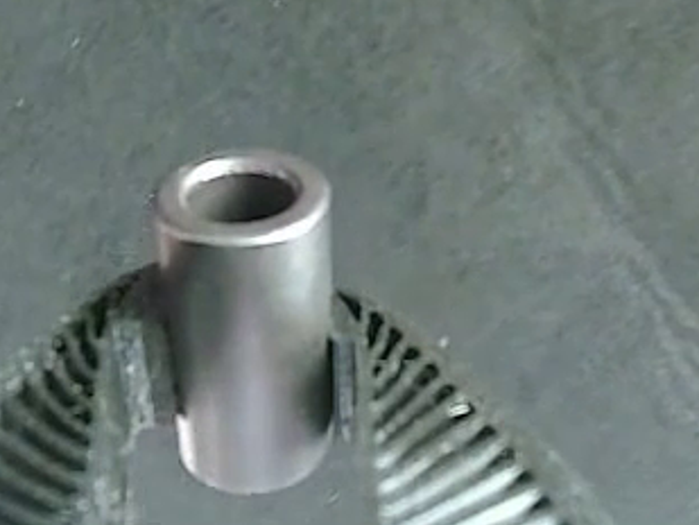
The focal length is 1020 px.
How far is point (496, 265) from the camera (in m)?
0.32
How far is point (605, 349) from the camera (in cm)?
33.4
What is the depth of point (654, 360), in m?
0.34
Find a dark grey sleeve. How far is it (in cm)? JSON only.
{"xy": [243, 297], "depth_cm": 11.4}
